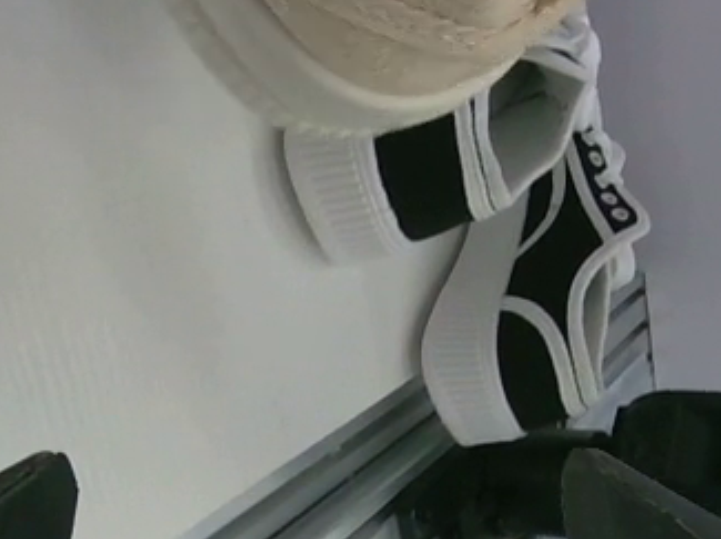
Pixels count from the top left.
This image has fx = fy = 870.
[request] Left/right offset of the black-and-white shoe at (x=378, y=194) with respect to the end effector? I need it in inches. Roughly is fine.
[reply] 1 inch to the right
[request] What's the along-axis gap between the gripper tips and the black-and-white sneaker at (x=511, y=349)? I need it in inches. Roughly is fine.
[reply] 8 inches
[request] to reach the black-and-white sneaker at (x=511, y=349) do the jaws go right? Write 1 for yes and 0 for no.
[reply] 1
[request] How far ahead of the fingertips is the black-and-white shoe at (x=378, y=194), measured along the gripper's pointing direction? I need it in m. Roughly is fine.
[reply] 0.19 meters
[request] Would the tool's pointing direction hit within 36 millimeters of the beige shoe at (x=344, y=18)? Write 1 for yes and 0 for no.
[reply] 0
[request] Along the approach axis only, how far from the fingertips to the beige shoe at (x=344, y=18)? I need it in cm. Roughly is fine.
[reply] 7 centimeters
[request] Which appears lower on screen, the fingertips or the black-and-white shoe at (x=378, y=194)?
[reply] the fingertips
